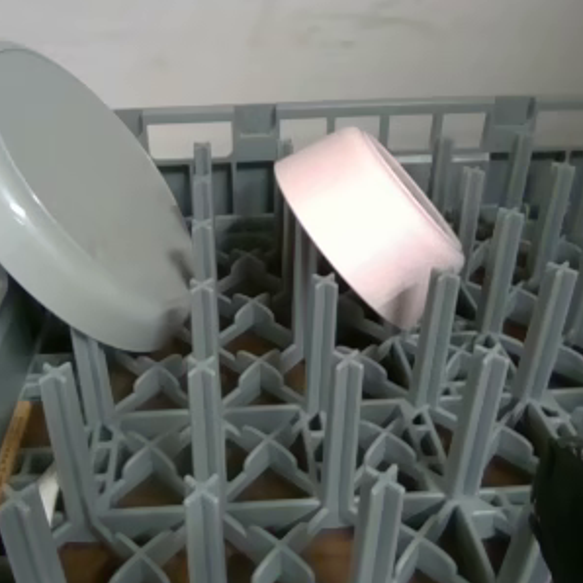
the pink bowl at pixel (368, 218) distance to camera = 30.8 centimeters
